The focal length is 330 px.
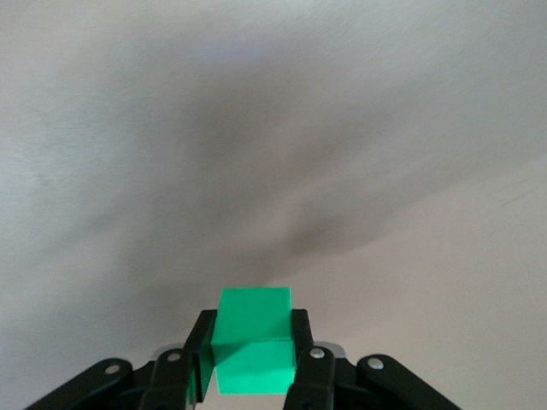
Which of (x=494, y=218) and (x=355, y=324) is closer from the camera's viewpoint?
(x=494, y=218)

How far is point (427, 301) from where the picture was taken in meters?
0.244

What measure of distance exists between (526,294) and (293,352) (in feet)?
0.685

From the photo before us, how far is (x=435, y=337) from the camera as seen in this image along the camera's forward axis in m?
0.263

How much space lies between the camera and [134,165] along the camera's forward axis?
190 millimetres

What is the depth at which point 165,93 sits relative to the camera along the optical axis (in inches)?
6.74

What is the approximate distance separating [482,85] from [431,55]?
3.4 centimetres

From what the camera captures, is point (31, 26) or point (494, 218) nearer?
point (31, 26)

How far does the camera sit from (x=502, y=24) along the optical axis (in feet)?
0.523

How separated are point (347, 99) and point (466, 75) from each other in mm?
62

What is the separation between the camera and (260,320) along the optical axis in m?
0.146

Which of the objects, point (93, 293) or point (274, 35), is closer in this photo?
point (274, 35)

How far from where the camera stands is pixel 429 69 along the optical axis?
0.168 metres

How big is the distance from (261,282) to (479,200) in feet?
0.494

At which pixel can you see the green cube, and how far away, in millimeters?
(253,339), 137 millimeters

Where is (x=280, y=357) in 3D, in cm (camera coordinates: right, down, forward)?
(0.2, 6.3, 13.8)

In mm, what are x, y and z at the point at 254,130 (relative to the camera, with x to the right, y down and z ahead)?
(-12, -42, 182)

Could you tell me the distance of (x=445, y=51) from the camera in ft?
0.540
